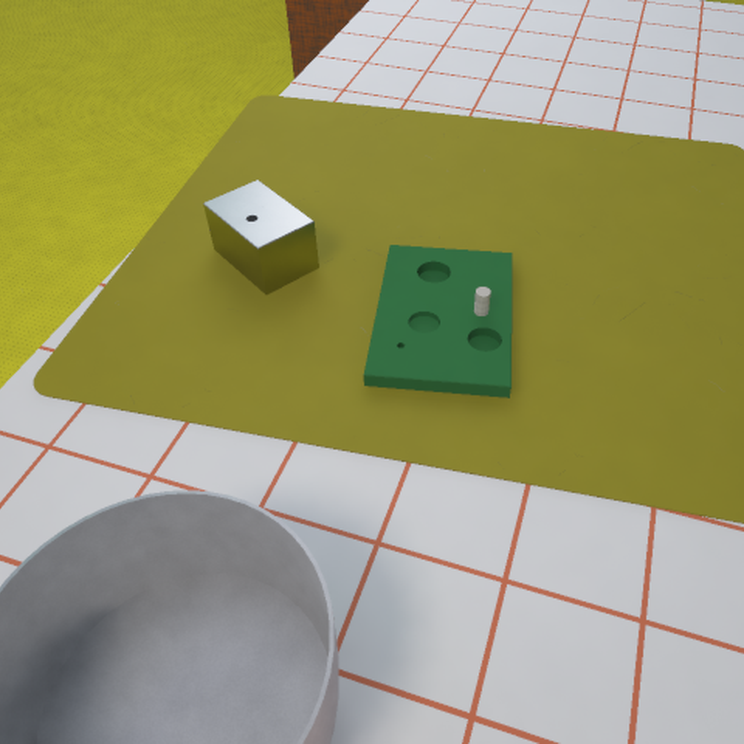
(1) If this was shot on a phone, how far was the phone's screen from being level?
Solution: About 43 degrees
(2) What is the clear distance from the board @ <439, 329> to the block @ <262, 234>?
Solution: About 44 millimeters
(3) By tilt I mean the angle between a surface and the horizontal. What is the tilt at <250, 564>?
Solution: About 84 degrees
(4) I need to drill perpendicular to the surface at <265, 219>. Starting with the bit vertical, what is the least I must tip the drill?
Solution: About 1 degree
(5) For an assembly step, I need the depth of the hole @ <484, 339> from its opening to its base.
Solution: About 6 millimeters
